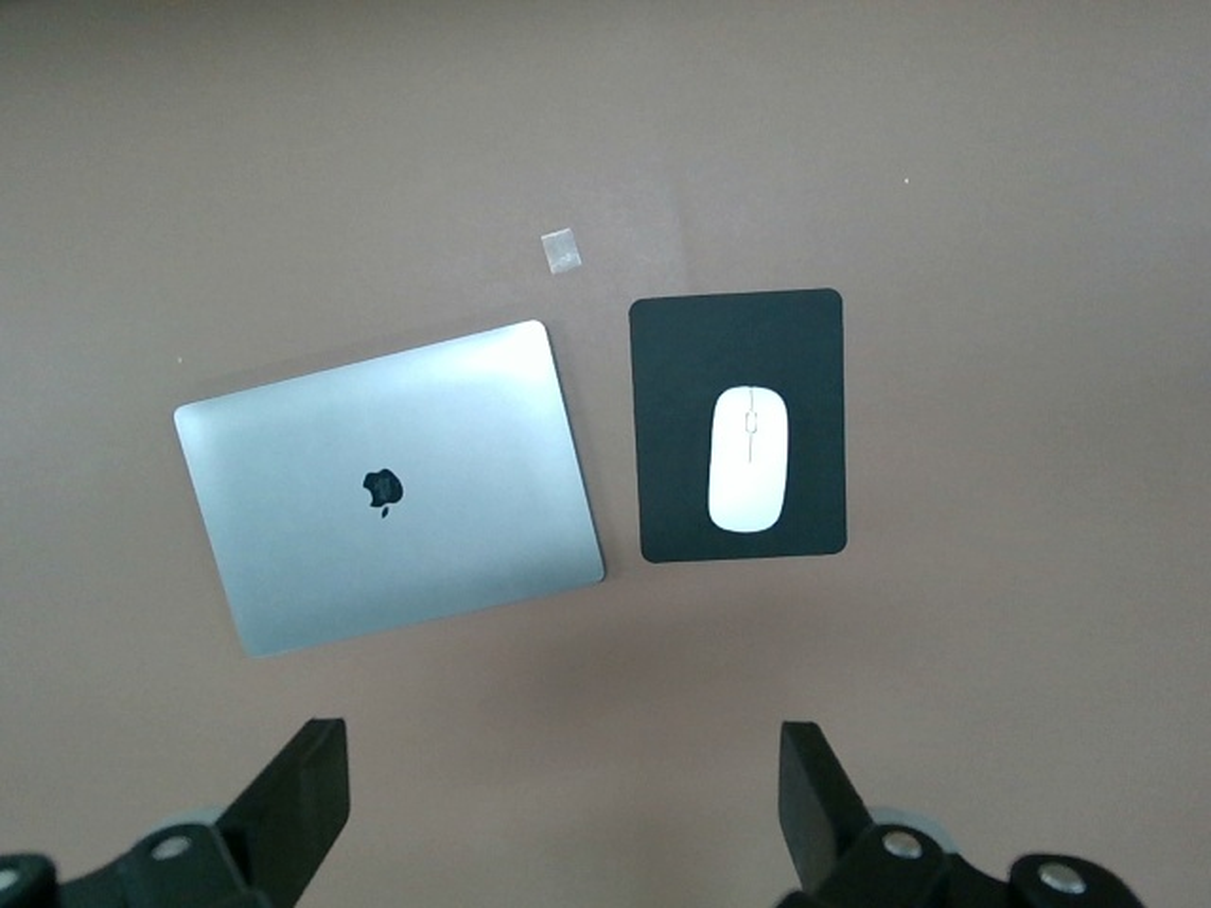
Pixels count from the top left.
Input: Shove the mouse at pixel (750, 436) toward the silver laptop at pixel (398, 490): does it go left or right in this picture? Return JSON.
Output: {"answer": "left"}
Input: To stop the mouse at pixel (750, 436) from being pushed sideways into the silver laptop at pixel (398, 490), which side of the mouse at pixel (750, 436) should a stopper go on, right or left, as the camera sees it? Return JSON.
Output: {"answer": "left"}
Input: Which of the mouse at pixel (750, 436) or the silver laptop at pixel (398, 490) would be the wrong answer to 'which is smaller in real life?'
Return JSON.
Output: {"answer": "the silver laptop"}
Input: Scanning this photo from bottom to top, which of the mouse at pixel (750, 436) or the small pale scrap at pixel (561, 250) do you reach last? Return JSON.
Output: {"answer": "the small pale scrap"}
